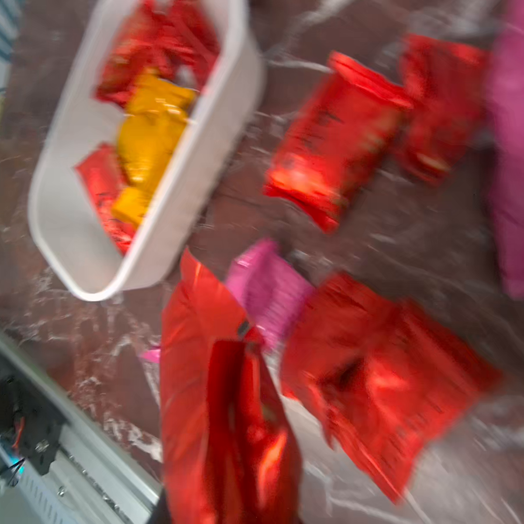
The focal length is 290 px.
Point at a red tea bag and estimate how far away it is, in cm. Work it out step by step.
Pixel: (339, 135)
Opposite edges: (294, 120), (375, 166)
Apparent span = sqrt((375 - 294)**2 + (166 - 120)**2) = 93 px
True span ~ 5.7 cm
Distance from the camera = focal length * true span / apparent span = 290 * 5.7 / 93 = 17.8 cm
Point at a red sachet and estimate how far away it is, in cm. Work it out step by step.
Pixel: (380, 372)
Opposite edges: (325, 434), (425, 314)
Apparent span = sqrt((425 - 325)**2 + (434 - 314)**2) = 156 px
True span ~ 8.4 cm
Distance from the camera = focal length * true span / apparent span = 290 * 8.4 / 156 = 15.6 cm
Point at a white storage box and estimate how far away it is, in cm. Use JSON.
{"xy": [84, 257], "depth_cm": 28.8}
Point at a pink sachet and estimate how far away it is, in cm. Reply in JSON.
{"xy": [264, 282], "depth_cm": 19.7}
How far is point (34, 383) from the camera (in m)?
0.38
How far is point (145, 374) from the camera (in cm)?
28.6
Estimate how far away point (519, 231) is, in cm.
14.1
